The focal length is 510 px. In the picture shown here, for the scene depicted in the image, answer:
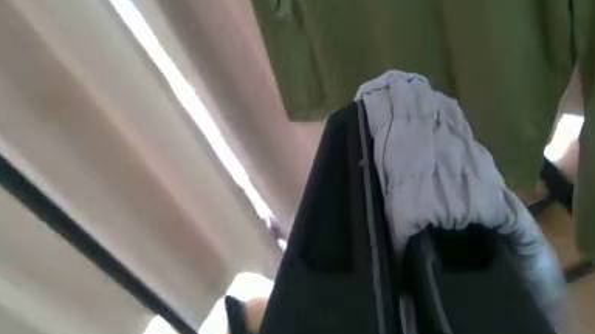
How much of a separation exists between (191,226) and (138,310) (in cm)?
26.8

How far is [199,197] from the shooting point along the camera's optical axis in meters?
0.91

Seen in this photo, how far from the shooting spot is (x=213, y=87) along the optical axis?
72.0cm

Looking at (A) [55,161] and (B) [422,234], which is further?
(A) [55,161]

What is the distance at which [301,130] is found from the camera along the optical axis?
2.834 feet

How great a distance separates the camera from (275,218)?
962 mm

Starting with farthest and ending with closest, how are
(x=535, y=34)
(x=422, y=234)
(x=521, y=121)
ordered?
1. (x=521, y=121)
2. (x=535, y=34)
3. (x=422, y=234)

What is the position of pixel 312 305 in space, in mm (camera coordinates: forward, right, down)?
(79, 2, 21)

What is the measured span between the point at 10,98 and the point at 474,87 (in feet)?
1.89

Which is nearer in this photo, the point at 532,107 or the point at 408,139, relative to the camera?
the point at 408,139

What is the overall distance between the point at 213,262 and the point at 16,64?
560 mm

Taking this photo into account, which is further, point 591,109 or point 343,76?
point 343,76

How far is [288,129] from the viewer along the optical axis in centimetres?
87.0

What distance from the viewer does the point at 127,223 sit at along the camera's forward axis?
88.7cm

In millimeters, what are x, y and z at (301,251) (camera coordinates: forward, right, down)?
(89, 1, 14)

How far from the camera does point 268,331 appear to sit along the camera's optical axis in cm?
7.6

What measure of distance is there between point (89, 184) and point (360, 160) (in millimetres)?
773

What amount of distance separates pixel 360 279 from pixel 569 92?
1.760 feet

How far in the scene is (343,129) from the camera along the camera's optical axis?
0.12 metres

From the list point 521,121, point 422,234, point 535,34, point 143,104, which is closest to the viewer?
point 422,234

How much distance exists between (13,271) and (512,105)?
31.50 inches

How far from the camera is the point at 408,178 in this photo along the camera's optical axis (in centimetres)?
9.7

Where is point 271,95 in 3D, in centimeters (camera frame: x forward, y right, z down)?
(81.2, -3.9, -11.5)
